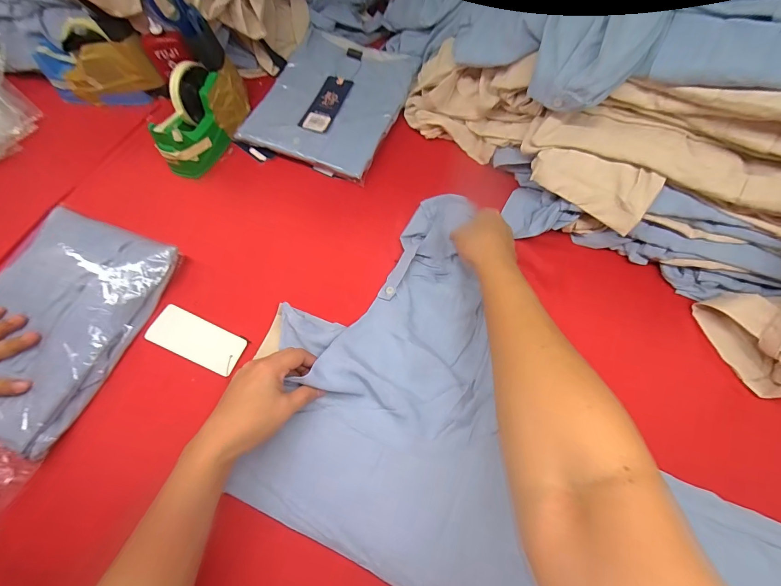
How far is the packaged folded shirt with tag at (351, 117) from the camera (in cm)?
57.2
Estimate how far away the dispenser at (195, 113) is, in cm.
53.0
